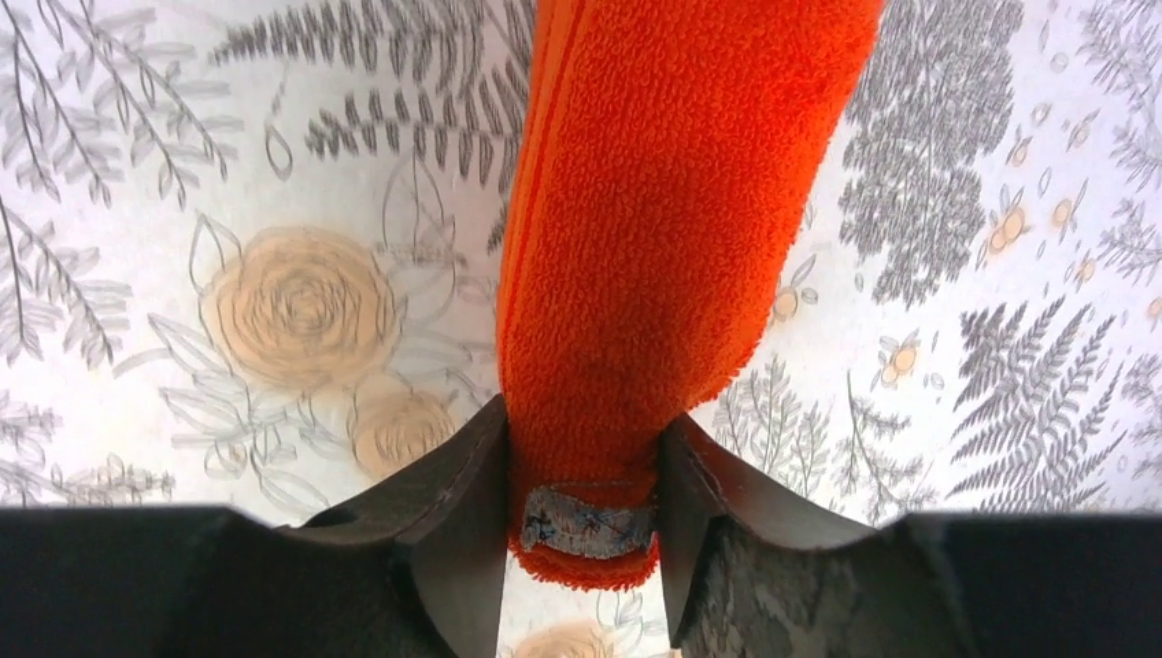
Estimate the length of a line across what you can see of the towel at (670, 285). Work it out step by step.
Real size ~ 5.4 cm
Endpoints: (503, 262), (772, 300)
Size in pixels = sqrt((772 - 503)**2 + (300 - 262)**2) = 272 px
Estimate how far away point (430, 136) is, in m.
0.134
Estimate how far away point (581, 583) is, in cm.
12.6
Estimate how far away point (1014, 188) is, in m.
0.202
